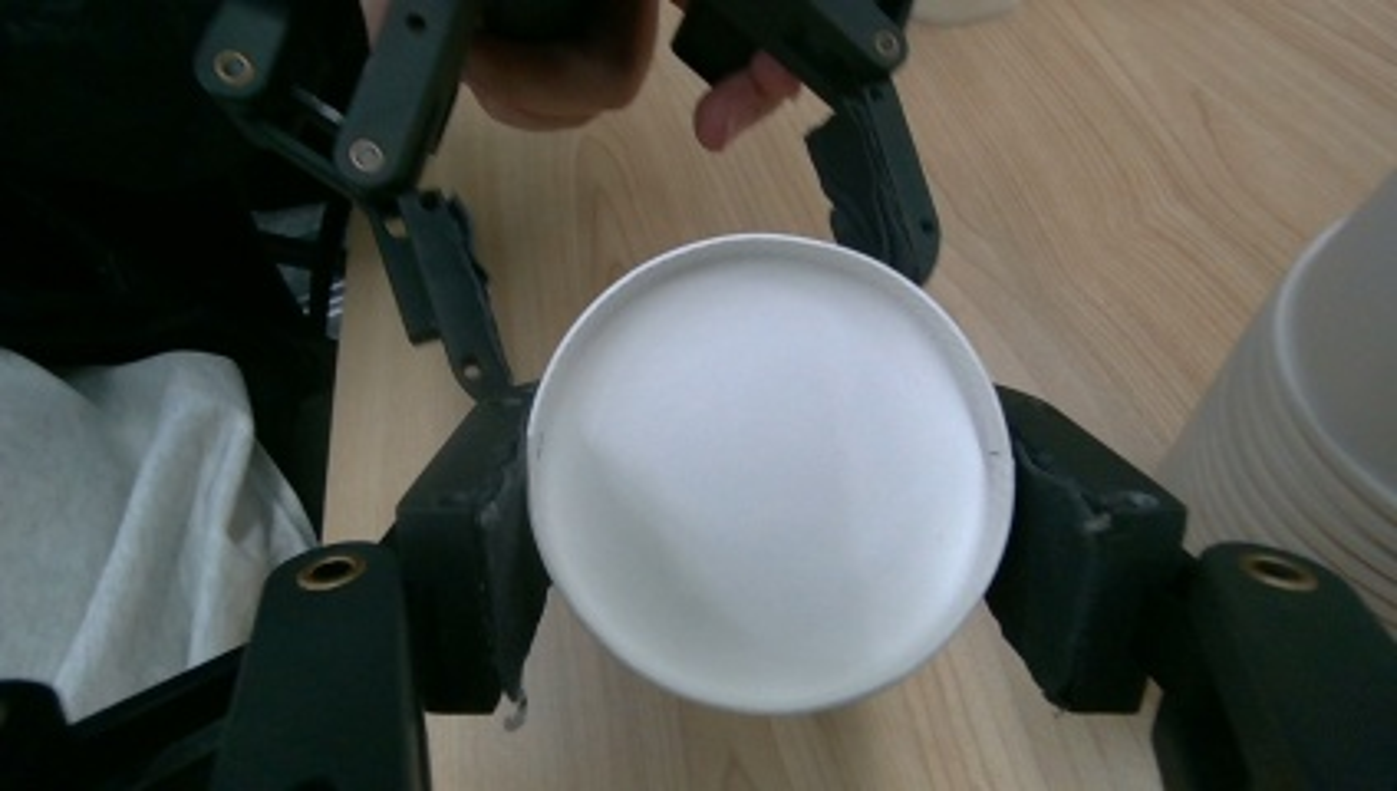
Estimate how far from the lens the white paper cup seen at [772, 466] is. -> 81mm
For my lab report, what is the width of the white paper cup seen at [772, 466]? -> 53mm
